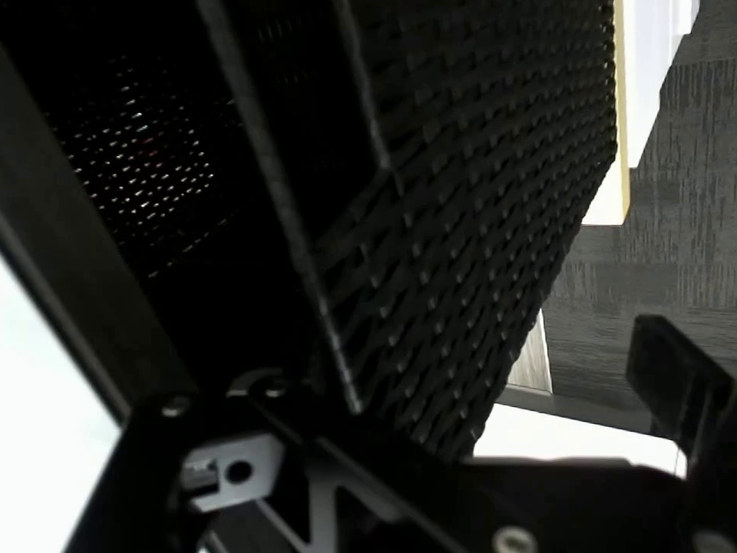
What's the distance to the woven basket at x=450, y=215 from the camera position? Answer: Estimated at 18.6 cm.
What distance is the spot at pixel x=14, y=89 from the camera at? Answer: 9.5 cm, roughly.
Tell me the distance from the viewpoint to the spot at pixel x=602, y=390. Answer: Approximately 175.2 cm.
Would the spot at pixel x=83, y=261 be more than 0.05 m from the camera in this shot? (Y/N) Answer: Y
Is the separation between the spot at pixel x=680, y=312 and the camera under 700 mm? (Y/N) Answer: N
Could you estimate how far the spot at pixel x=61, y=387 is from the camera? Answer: About 11.1 cm.
